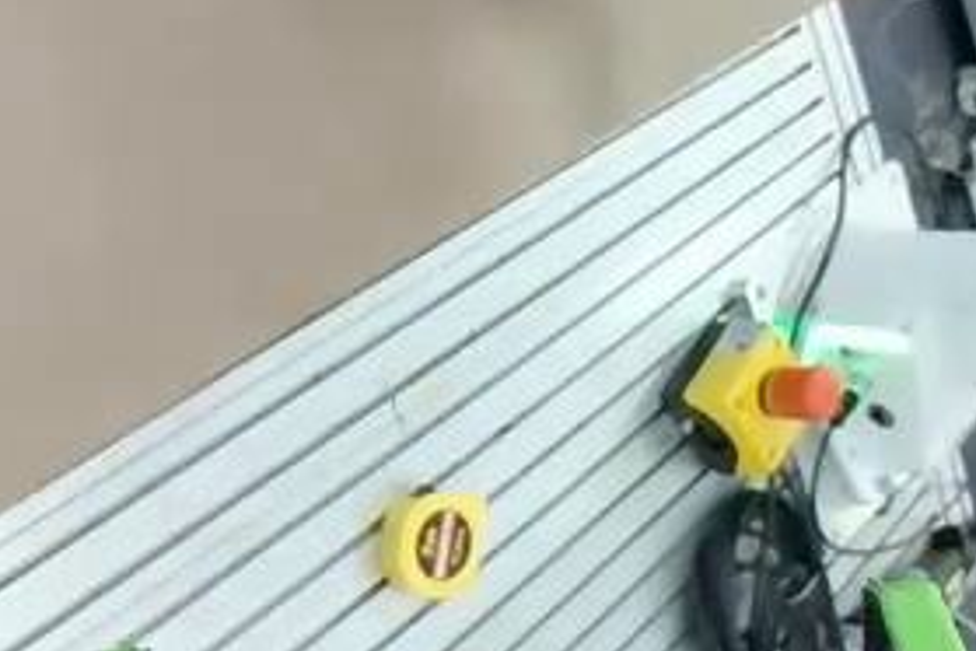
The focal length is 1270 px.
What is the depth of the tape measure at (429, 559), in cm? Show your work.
Physical span ~ 5.7 cm
Edges: (426, 597), (437, 492)
Span in the image = sqrt((437 - 426)**2 + (597 - 492)**2) = 106 px
Depth = focal length * physical span / span in the image = 1270 * 5.7 / 106 = 68.3 cm
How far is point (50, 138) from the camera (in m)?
0.42
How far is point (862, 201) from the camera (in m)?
1.00
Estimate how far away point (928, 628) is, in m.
0.12
